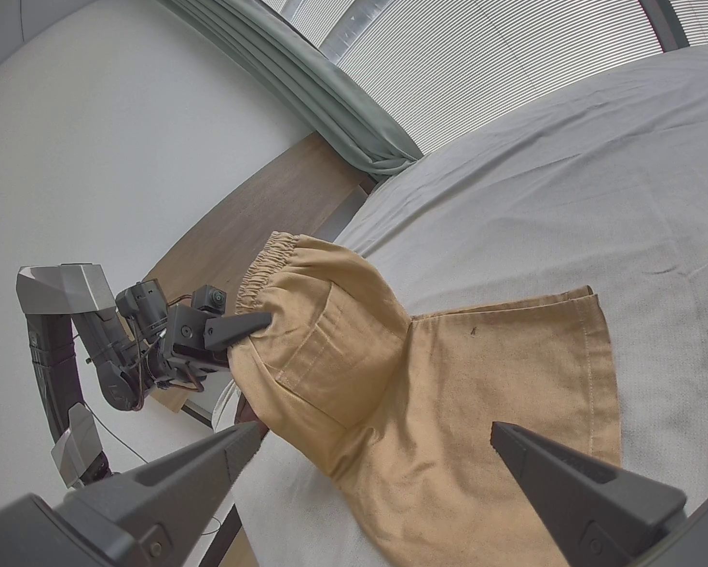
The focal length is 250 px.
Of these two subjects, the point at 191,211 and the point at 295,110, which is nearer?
the point at 191,211

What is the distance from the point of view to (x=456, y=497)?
5.87 inches

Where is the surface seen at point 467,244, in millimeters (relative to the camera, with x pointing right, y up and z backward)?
(184, 65, -383)

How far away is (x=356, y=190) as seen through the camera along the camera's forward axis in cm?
137.9

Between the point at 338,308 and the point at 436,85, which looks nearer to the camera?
the point at 338,308

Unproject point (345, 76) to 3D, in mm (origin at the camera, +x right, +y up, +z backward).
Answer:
(-59, 1027, -1046)

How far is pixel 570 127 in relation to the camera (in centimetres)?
37.7

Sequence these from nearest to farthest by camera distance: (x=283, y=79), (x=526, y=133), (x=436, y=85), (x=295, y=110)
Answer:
(x=526, y=133) → (x=436, y=85) → (x=283, y=79) → (x=295, y=110)

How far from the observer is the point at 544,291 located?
0.716ft

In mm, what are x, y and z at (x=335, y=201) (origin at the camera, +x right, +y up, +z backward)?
(-96, 421, -1267)

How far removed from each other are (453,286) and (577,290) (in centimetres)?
17.4

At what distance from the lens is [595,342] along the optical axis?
0.144 m

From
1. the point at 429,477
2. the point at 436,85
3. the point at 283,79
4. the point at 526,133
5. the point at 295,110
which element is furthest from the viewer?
the point at 295,110

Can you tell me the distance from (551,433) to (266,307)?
0.249 m

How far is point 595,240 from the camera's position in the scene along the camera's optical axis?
20.0 centimetres

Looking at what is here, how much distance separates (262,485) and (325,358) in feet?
1.054

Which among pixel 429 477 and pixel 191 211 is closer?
pixel 429 477

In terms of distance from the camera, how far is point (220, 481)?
0.060 m

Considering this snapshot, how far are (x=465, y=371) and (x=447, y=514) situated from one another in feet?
0.450

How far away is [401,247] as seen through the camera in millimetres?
573

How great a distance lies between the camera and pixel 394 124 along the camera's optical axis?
3.785 ft

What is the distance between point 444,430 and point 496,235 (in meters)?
0.286

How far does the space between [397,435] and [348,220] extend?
118.5 centimetres
